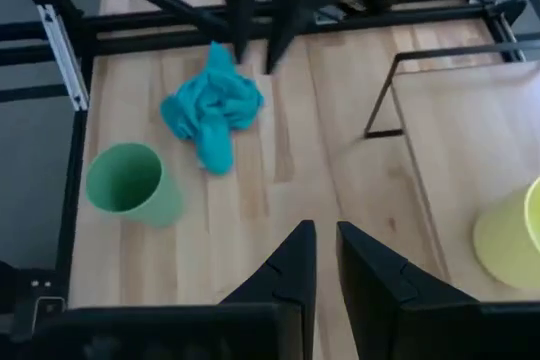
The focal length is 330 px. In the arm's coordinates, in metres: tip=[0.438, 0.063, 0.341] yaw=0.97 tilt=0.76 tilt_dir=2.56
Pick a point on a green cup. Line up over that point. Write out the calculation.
Green cup: pixel (131, 188)
Spot straight below the gripper: (314, 298)
Error right in the image: about -0.236 m
Error up in the image: about 0.127 m
Image right, in the arm's axes = (cos(yaw), sin(yaw)) = (cos(0.97), sin(0.97)) = (0.565, 0.825)
Image up, in the arm's axes = (-sin(yaw), cos(yaw)) = (-0.825, 0.565)
Move = error right * image right + error up * image up = -0.236 * (0.565, 0.825) + 0.127 * (-0.825, 0.565) = (-0.238, -0.123) m
New position = tip + move = (0.438, 0.063) + (-0.238, -0.123) = (0.200, -0.060) m
Distance to move = sqrt((-0.238)^2 + (-0.123)^2) = 0.268 m
Lined up already (within 0.02 m)? 0.268 >= 0.02, so no
